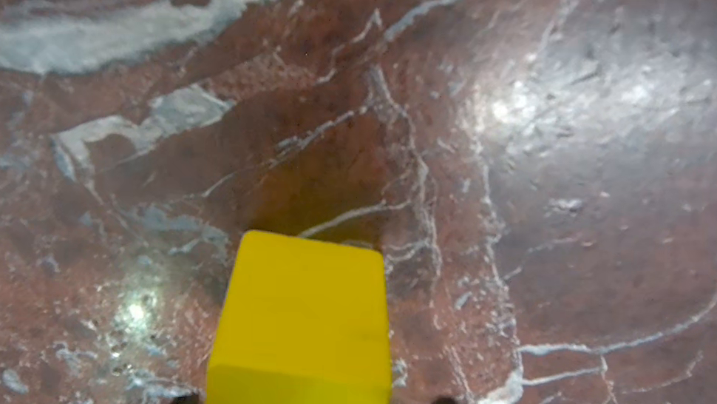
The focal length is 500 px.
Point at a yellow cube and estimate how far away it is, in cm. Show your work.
Location: (301, 366)
Endpoints: (213, 346), (390, 376)
Size in the image = sqrt((390 - 213)^2 + (376 - 346)^2) = 180 px
True size ≈ 2.9 cm
Distance from the camera = focal length * true size / size in the image = 500 * 2.9 / 180 = 8.1 cm
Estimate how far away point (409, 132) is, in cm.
9.1
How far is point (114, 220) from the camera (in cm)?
10.5
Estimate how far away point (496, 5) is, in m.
0.079
